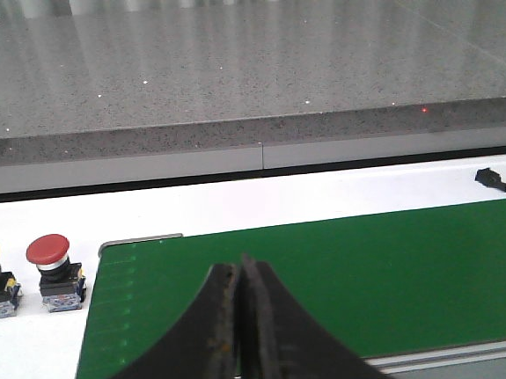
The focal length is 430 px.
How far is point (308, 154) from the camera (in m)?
0.607
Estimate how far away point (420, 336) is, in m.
0.314
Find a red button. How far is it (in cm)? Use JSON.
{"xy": [49, 248], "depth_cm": 40.5}
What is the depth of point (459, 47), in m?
0.719
